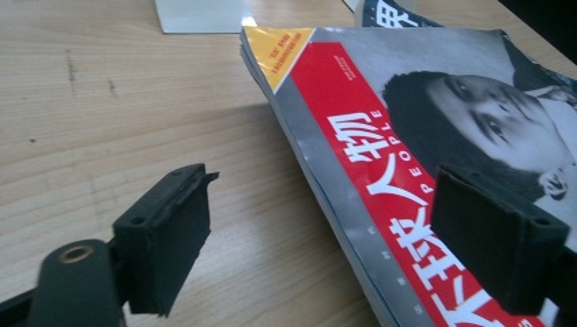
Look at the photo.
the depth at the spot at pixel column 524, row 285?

6.5 cm

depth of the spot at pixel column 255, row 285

15.3 cm

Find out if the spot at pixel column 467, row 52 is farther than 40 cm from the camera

no

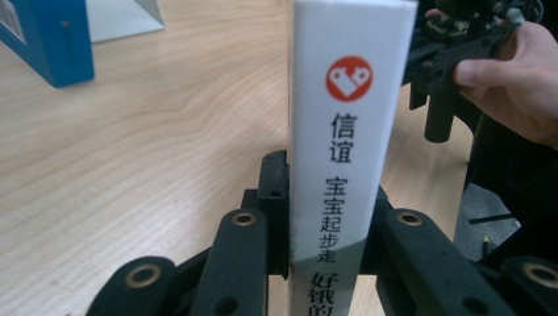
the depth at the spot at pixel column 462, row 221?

155.4 cm

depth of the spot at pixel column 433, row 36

22.8 cm

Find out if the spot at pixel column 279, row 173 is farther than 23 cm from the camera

no

